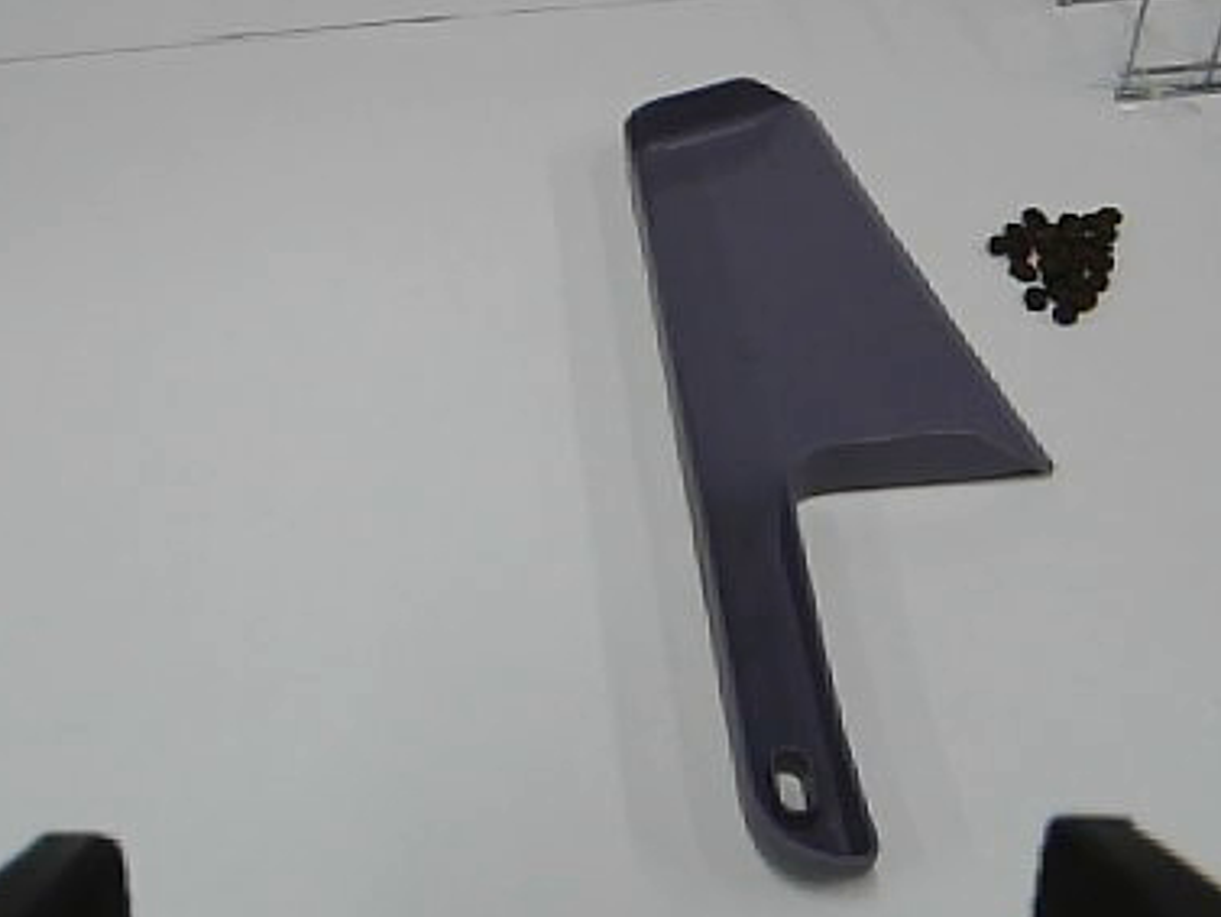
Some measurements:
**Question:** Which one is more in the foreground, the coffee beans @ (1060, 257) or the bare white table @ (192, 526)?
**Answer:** Should be the bare white table.

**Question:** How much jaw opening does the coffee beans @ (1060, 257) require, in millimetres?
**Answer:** I'd estimate 36 mm.

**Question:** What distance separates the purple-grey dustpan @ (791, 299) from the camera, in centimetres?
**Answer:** The purple-grey dustpan @ (791, 299) sits about 55 cm away.

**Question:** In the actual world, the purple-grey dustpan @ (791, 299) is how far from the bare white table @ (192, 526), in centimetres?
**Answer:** 22 cm

